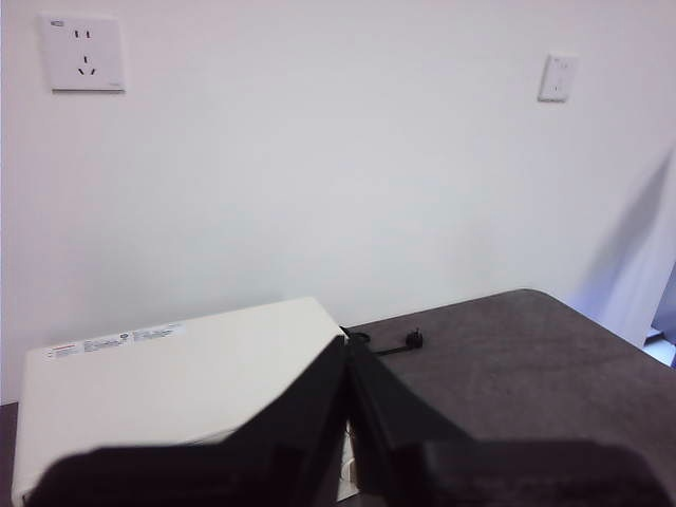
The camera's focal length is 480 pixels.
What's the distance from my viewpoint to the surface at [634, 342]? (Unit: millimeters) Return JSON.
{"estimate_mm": 1672}
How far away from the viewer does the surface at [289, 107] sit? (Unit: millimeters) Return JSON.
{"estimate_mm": 749}
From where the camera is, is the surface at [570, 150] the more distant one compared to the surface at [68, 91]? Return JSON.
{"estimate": true}
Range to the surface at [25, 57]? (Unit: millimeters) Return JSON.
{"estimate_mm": 573}
